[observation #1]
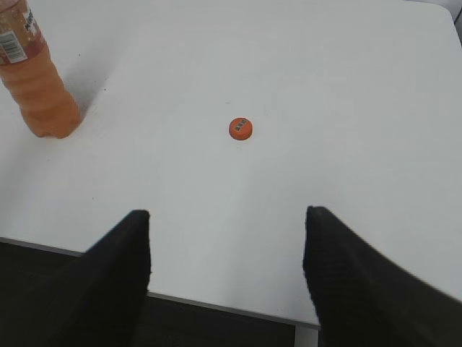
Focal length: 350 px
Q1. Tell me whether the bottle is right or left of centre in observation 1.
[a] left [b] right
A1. a

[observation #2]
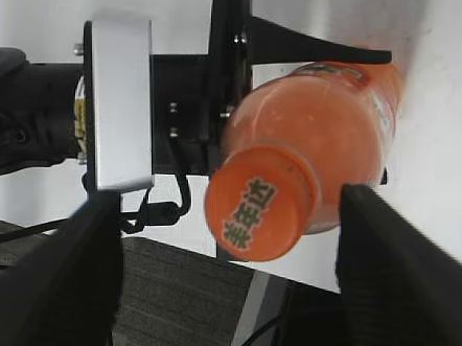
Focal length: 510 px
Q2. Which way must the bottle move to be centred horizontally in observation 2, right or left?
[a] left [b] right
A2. a

